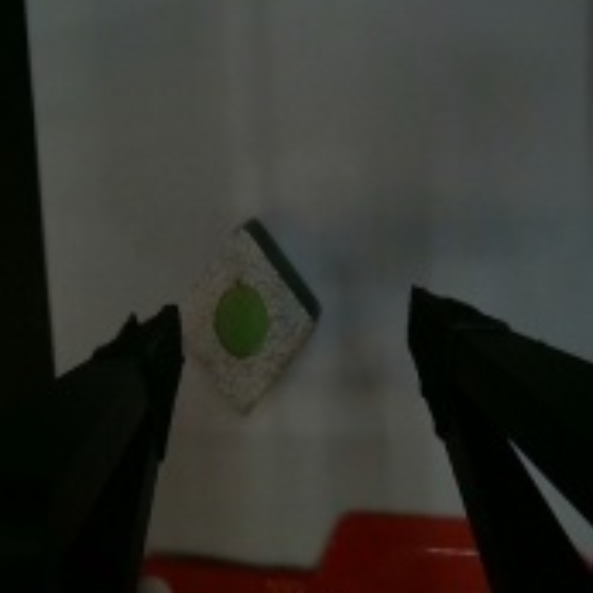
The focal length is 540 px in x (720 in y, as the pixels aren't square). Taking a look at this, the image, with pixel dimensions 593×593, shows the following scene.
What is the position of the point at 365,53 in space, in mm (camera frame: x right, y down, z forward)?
(21, -56, 163)

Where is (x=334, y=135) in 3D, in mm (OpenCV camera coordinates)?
(12, -38, 168)

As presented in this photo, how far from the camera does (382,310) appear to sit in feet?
0.58

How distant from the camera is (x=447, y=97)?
164 millimetres

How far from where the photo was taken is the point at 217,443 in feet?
0.62

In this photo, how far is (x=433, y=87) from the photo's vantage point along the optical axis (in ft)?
0.54

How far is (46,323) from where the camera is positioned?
0.19 m

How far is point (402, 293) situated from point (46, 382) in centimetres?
12.7

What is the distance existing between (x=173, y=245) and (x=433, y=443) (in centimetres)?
10.0

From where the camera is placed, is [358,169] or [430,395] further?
[358,169]

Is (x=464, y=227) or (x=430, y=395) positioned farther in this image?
(x=464, y=227)

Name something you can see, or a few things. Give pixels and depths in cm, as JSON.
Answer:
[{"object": "white cutting board", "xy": [344, 66], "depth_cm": 16.4}, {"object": "red knife", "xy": [344, 587], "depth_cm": 19.2}]

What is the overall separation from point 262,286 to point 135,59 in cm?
6.9

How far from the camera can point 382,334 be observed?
177 mm

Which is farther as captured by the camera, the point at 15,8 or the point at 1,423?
the point at 15,8

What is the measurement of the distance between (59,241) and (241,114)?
72mm

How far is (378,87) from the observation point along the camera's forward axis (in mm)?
165

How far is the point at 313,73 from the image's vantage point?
165 millimetres
